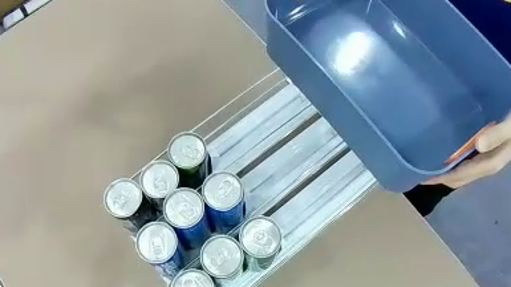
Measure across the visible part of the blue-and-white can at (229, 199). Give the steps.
Actual size ~ 4.6 cm
Edge pixels: (207, 205), (244, 196)
Size in pixels = sqrt((244 - 207)**2 + (205 - 196)**2) = 38 px
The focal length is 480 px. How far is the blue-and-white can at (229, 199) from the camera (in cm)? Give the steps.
Distance = focal length * actual size / size in pixels = 480 * 4.6 / 38 = 58.1 cm
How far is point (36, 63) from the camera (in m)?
0.80
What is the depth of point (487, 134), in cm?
44.8
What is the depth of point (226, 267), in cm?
55.7
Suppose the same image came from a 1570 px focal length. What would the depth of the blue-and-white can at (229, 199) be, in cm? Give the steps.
Distance = focal length * actual size / size in pixels = 1570 * 4.6 / 38 = 190.1 cm
